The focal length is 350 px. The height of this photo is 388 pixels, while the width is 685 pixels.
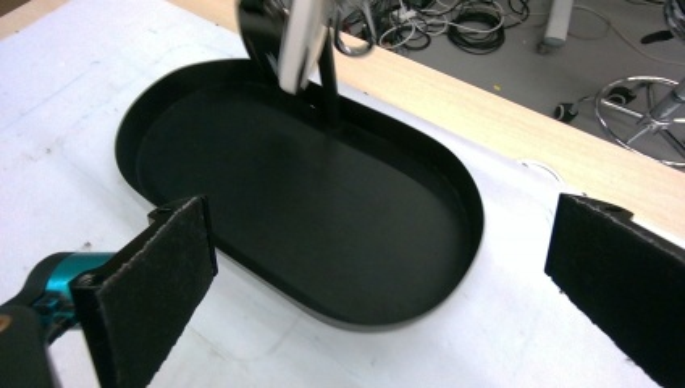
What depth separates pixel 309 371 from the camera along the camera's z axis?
21.6 centimetres

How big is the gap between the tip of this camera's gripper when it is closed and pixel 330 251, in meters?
0.146

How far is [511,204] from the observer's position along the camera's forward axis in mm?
268

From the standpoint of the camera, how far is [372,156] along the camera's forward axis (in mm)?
292

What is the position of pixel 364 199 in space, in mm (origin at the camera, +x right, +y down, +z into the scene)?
(17, 5, 273)

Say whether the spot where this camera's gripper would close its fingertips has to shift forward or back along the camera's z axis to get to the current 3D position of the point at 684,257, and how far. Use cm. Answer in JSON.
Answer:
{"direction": "back", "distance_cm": 5.2}

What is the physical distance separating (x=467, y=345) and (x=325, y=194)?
0.143 m

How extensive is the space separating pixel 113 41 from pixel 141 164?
7.42 inches

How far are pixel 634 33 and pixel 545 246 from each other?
62.53 inches

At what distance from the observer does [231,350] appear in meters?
0.224

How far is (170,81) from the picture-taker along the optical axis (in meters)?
0.314

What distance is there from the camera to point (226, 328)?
9.05 inches

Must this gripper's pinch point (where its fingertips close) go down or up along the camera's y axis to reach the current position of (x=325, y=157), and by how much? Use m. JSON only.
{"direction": "up", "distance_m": 0.036}

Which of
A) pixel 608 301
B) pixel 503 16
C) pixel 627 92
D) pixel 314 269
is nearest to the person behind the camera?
pixel 608 301

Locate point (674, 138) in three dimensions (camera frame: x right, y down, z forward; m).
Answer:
(0.990, -0.165, 1.040)

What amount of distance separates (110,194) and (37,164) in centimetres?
8.4

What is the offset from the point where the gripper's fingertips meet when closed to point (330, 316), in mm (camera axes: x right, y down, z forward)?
(-16, 70, 108)

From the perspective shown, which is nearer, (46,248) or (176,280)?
(176,280)

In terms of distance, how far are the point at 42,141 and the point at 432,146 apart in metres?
0.345

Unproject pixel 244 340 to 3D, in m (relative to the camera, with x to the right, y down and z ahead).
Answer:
(-0.063, 0.095, 0.226)

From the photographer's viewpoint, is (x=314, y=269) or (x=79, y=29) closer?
(x=314, y=269)

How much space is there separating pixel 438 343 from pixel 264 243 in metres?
0.137

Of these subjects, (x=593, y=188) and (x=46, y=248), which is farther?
(x=593, y=188)

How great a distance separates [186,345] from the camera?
225 millimetres

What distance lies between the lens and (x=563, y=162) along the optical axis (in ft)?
1.010

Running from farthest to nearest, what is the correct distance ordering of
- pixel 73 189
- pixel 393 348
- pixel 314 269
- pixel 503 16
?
1. pixel 503 16
2. pixel 73 189
3. pixel 314 269
4. pixel 393 348

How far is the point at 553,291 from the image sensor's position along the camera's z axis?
0.769 ft
